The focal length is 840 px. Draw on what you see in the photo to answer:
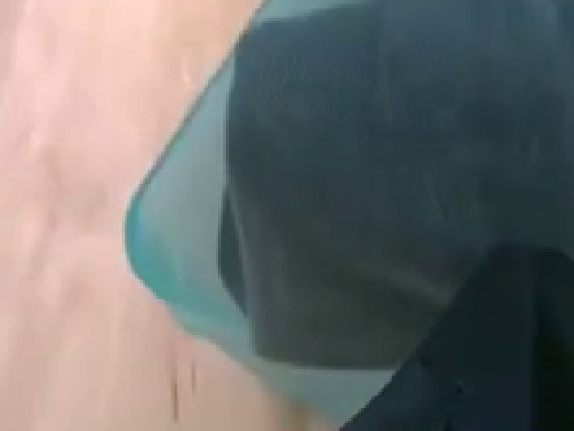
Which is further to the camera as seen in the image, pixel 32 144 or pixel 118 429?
pixel 32 144

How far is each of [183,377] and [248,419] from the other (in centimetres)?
2.0

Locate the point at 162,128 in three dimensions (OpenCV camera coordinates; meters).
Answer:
(-0.035, -0.026, 0.257)

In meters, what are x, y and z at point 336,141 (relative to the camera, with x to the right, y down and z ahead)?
(0.007, -0.010, 0.111)

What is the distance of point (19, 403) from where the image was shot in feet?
0.722

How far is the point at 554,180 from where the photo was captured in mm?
106

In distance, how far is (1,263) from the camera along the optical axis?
0.798ft

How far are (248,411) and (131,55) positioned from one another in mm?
125

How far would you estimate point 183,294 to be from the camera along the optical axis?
0.733ft

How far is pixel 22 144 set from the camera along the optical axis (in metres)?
0.265

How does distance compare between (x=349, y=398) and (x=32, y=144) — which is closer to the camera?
(x=349, y=398)

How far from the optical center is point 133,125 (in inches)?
10.22

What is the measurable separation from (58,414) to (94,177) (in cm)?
6.8

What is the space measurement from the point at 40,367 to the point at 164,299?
0.107 ft

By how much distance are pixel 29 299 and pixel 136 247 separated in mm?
29

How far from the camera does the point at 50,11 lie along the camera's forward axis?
0.293 metres

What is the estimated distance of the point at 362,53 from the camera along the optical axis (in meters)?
0.113

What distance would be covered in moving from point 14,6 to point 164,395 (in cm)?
15.5

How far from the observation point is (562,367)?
77 millimetres

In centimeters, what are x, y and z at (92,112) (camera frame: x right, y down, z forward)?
(-5.6, -3.1, 26.5)
